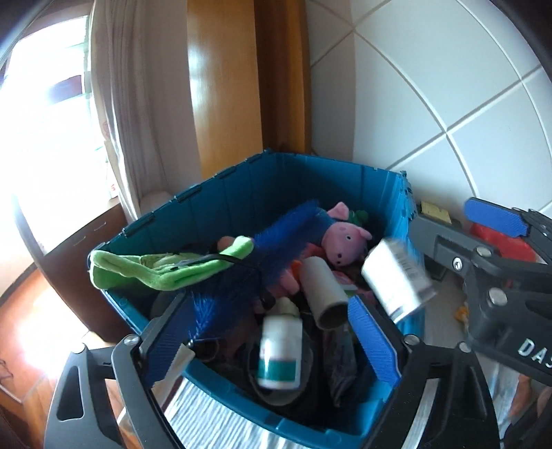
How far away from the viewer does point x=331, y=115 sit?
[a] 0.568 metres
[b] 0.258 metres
a
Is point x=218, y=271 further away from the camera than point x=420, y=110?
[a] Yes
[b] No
b
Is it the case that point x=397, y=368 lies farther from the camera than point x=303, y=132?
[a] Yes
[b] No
b
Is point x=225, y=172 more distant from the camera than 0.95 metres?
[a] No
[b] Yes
a
